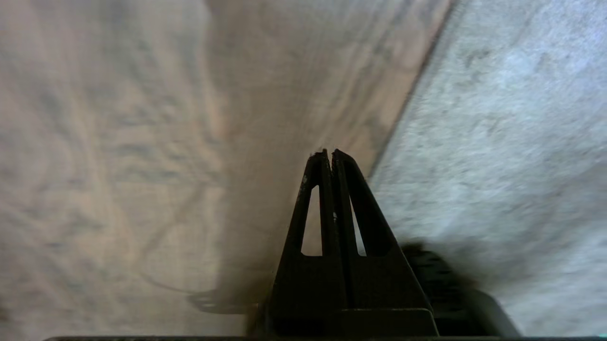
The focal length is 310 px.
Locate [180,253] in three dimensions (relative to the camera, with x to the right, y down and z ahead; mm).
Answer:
(-174, 113, 443)

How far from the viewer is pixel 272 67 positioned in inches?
10.67

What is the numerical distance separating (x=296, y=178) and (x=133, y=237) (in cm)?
23.1

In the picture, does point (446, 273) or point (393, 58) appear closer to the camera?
point (393, 58)

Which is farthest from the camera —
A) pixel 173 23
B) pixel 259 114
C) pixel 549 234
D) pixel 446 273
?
pixel 549 234

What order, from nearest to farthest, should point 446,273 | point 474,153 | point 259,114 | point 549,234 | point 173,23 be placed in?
1. point 173,23
2. point 259,114
3. point 474,153
4. point 446,273
5. point 549,234

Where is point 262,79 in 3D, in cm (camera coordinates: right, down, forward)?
(-3.6, -8.5, 27.8)

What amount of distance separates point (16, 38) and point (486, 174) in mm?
494

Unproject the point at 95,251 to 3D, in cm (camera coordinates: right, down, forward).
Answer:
(-27.9, 10.4, 41.5)

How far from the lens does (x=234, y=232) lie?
42.7 centimetres

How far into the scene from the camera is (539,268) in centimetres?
62.9

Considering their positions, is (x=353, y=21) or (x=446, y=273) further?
(x=446, y=273)

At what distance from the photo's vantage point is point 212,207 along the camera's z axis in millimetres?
387

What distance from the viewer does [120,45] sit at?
0.241 metres

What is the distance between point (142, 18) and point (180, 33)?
27 millimetres

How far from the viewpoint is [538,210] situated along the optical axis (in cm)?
47.9

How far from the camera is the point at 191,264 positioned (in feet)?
1.528

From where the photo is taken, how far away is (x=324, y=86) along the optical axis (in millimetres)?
291

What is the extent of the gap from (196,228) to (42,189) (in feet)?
0.554

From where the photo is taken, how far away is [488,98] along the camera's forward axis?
0.317m

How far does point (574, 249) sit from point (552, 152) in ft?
1.106

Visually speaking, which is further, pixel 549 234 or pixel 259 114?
pixel 549 234

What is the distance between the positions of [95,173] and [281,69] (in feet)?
0.738
